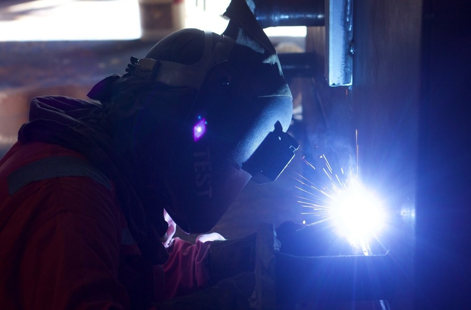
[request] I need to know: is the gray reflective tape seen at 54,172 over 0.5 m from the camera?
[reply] yes
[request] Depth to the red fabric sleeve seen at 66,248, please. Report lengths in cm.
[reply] 101.8
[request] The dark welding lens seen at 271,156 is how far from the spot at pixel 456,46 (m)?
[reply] 0.471
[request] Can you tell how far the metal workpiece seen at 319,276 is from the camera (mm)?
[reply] 1081
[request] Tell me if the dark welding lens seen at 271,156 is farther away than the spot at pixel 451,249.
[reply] yes
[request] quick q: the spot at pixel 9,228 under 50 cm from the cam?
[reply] no
